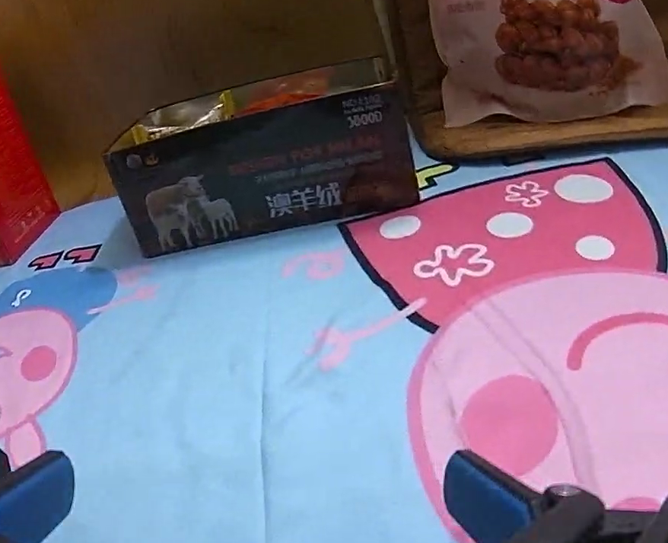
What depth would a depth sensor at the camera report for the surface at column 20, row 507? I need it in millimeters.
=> I'd estimate 92 millimetres.
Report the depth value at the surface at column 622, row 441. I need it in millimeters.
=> Its depth is about 193 millimetres.
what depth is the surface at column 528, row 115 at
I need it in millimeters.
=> Depth: 441 millimetres.
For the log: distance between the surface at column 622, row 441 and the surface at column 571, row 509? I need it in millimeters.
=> My estimate is 137 millimetres.
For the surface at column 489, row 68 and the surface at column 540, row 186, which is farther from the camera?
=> The farther one is the surface at column 489, row 68.
